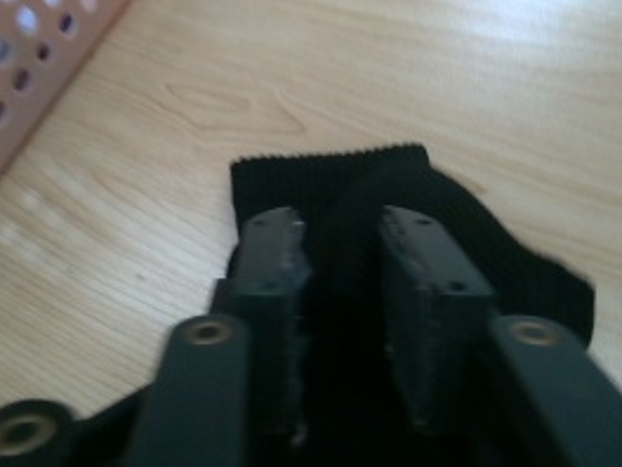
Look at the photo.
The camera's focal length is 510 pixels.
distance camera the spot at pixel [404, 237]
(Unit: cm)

9.7 centimeters

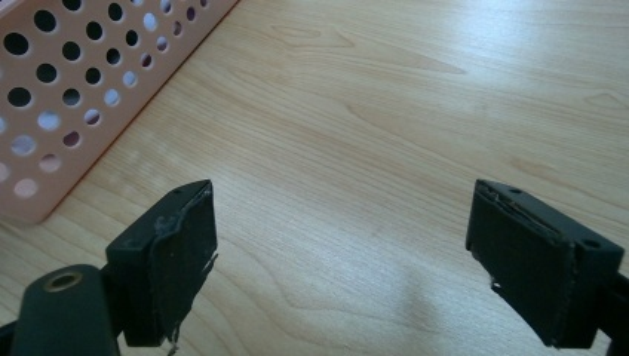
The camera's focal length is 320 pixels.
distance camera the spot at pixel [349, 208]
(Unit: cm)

16.0 centimeters

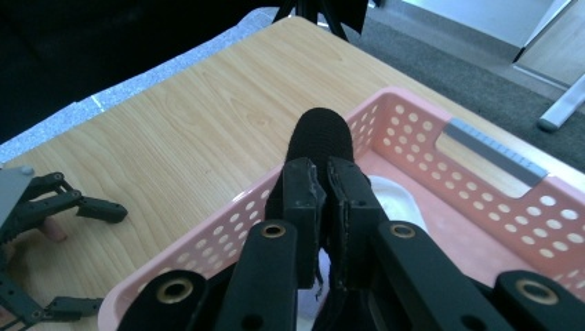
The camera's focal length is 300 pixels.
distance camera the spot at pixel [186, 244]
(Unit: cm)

20.6 centimeters

